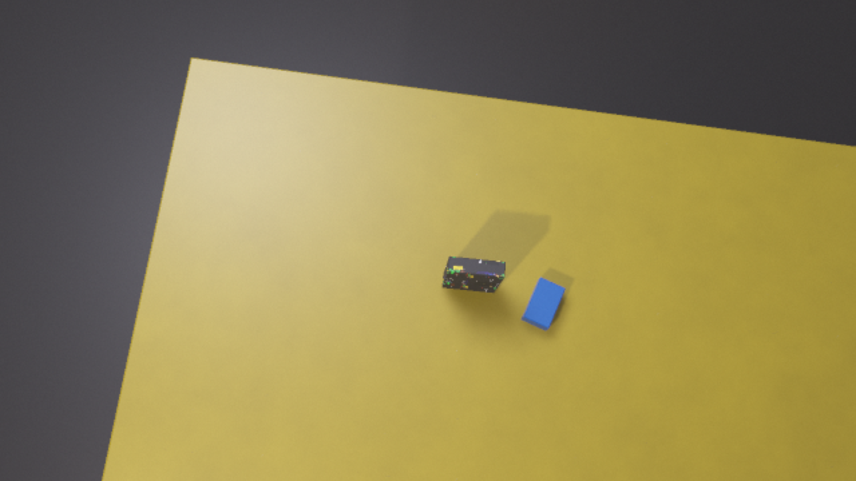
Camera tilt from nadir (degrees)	15
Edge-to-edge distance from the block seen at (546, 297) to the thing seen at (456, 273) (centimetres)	3.6
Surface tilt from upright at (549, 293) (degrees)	90
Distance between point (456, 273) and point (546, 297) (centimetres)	11.3
